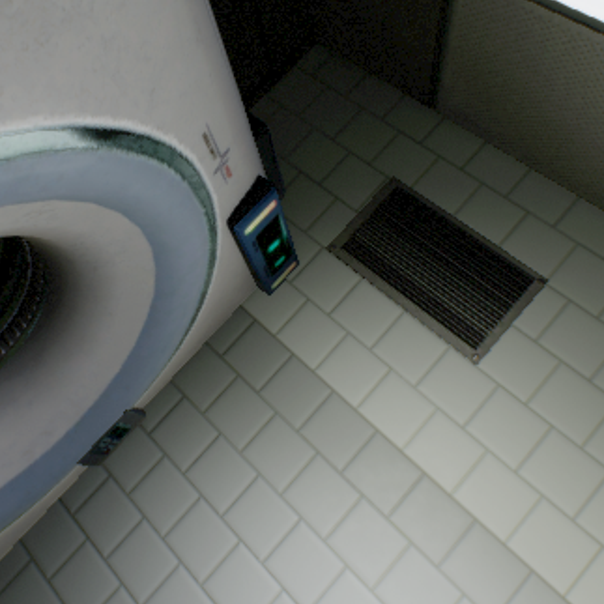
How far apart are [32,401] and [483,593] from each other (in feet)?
6.12

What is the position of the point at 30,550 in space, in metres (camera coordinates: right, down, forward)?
(-1.26, 1.14, 2.75)

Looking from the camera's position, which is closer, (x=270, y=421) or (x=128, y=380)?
(x=128, y=380)

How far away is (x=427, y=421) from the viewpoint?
276cm

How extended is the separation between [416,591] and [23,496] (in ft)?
5.14

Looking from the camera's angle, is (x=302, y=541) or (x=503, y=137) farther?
(x=503, y=137)

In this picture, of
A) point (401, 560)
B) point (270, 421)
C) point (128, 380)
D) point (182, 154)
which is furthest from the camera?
point (270, 421)

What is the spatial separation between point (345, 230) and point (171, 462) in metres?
1.40

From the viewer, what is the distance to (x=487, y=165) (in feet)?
10.1

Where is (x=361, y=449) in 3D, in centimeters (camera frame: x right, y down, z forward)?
(24, 63, 275)

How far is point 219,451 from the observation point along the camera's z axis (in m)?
2.80

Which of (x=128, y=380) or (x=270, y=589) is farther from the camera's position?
(x=270, y=589)

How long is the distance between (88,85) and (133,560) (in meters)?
2.28

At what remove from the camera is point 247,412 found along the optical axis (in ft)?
9.32

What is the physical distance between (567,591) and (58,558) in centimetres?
210

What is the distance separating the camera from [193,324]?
2.20 m

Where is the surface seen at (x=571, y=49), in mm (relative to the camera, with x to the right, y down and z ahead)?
(969, -933, 2255)

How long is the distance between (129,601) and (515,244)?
2357mm

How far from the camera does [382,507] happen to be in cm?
268

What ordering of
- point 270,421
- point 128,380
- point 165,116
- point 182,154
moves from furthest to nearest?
1. point 270,421
2. point 128,380
3. point 182,154
4. point 165,116

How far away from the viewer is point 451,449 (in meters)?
2.72

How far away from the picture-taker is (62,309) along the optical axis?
1870mm

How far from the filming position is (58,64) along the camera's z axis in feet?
3.24
